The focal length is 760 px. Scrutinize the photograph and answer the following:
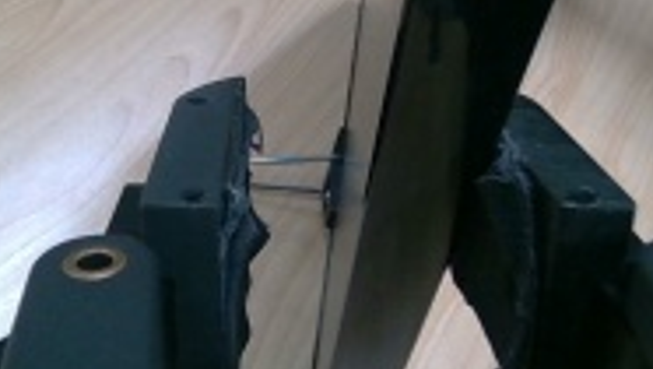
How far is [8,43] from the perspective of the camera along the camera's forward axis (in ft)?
1.074

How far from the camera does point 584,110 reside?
0.464 metres

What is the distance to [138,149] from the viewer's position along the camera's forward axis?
327mm

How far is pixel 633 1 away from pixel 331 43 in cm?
26.6

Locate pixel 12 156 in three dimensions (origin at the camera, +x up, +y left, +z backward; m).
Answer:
(0.011, 0.128, -0.302)

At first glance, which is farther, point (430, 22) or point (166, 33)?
point (166, 33)

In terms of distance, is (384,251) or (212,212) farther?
(384,251)

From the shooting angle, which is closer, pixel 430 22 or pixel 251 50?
pixel 430 22

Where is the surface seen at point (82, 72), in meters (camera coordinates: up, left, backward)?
(0.051, 0.111, -0.336)

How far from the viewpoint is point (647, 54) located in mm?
523

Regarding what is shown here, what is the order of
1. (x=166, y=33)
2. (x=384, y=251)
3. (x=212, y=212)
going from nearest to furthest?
(x=212, y=212) < (x=384, y=251) < (x=166, y=33)

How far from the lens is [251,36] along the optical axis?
388 mm

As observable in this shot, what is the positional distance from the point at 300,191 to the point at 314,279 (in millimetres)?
43

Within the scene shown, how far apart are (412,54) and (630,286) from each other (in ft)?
0.105

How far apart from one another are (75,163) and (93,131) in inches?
0.71

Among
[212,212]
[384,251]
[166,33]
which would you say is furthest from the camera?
[166,33]

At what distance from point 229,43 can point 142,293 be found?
32.3 centimetres

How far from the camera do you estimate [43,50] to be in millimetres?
333

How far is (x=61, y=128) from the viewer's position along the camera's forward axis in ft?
1.041

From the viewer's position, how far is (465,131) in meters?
0.088

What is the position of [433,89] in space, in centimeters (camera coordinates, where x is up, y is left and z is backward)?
(1.0, -1.2, -8.4)

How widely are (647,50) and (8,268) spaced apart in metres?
0.435

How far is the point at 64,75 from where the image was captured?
33.1 cm
